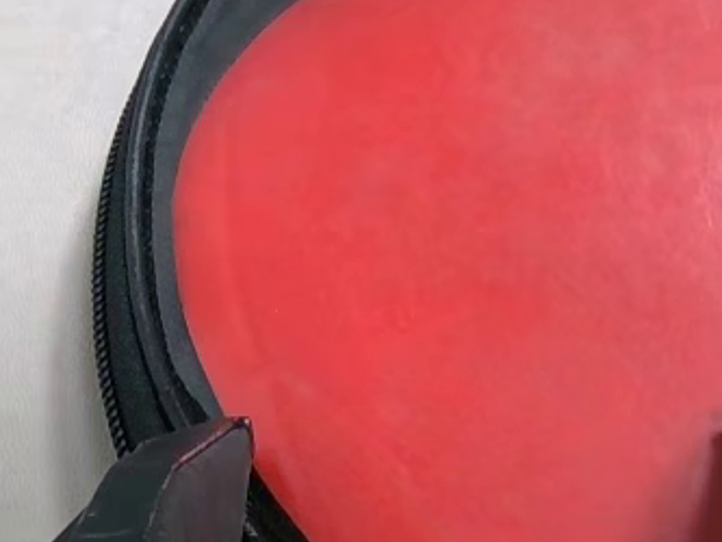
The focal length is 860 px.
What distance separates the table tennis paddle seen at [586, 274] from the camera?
119 mm.
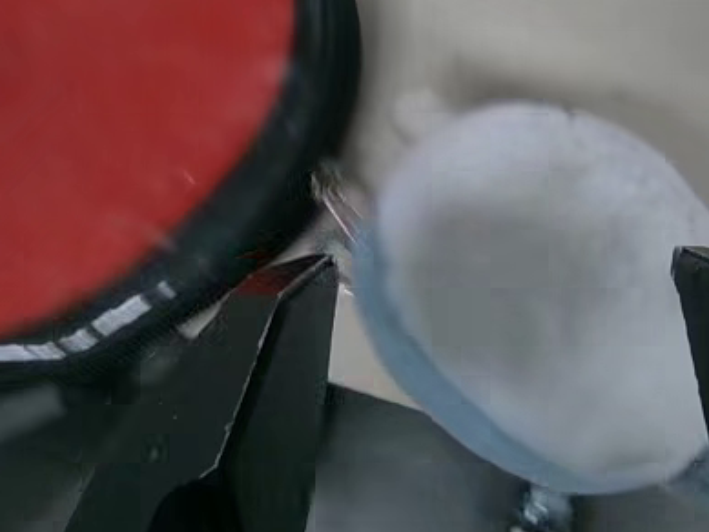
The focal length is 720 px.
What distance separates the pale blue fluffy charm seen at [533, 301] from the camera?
139 mm.
